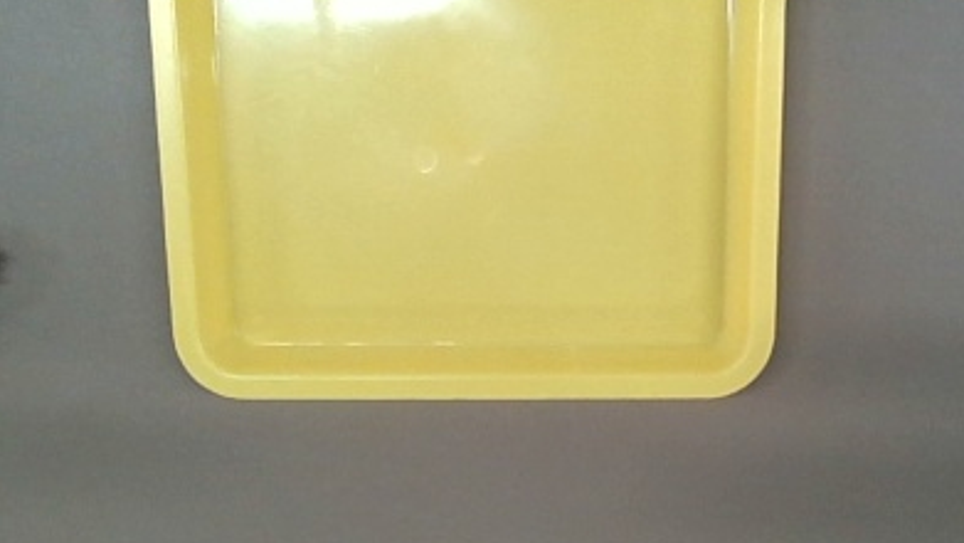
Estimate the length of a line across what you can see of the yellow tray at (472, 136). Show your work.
Real size ≈ 33.1 cm
Opposite edges: (161, 150), (777, 150)
Size in the image = 777 - 161 = 616 px
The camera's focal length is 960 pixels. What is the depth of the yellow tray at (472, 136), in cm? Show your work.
Depth = focal length · real size / size in the image = 960 · 33.1 / 616 = 51.6 cm
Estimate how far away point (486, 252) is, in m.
0.546
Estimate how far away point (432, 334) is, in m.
0.554
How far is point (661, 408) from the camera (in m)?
0.560
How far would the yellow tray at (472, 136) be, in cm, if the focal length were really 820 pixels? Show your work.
Depth = focal length · real size / size in the image = 820 · 33.1 / 616 = 44.1 cm
